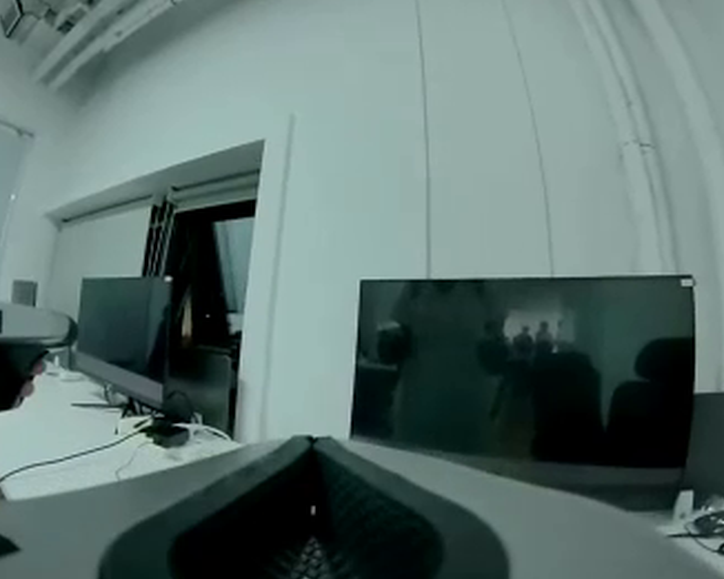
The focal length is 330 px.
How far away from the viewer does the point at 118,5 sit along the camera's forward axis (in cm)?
128.7

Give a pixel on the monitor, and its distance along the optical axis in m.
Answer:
(529, 367), 0.568 m

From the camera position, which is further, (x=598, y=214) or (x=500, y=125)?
(x=500, y=125)

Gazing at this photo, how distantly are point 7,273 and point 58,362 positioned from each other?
3.548 ft

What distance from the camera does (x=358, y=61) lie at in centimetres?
108.1

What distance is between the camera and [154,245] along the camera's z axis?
1.554 metres

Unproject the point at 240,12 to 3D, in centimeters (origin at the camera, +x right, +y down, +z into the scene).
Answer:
(-61.3, -151.4, 140.8)

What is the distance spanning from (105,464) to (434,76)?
142.9cm

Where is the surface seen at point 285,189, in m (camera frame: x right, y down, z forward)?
(-0.256, -0.341, 1.085)

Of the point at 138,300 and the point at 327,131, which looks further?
the point at 327,131

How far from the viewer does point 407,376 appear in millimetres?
645

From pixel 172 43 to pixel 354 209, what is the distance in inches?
73.49

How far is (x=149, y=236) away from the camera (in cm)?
155.1

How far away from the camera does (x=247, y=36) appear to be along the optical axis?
1.337 meters

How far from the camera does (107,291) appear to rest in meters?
0.955

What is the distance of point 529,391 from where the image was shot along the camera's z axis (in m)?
0.562

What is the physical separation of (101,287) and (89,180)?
1.230 m

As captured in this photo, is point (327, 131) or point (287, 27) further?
point (287, 27)
